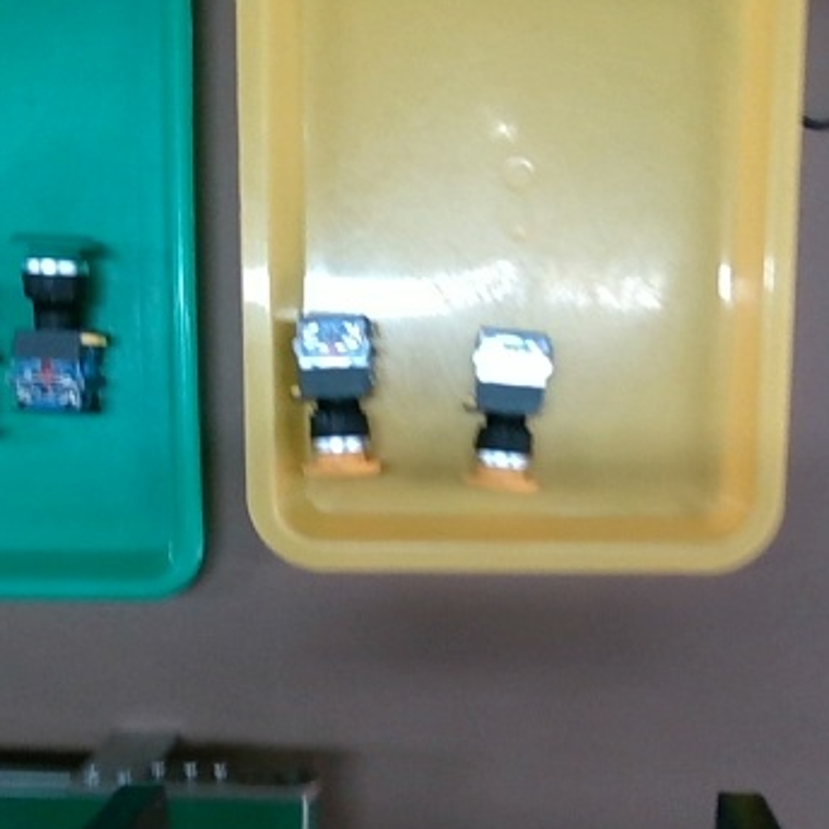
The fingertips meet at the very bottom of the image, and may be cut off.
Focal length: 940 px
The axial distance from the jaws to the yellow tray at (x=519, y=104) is 33 cm.
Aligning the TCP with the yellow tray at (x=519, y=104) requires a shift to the right.
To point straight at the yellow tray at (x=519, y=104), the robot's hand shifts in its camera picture up.
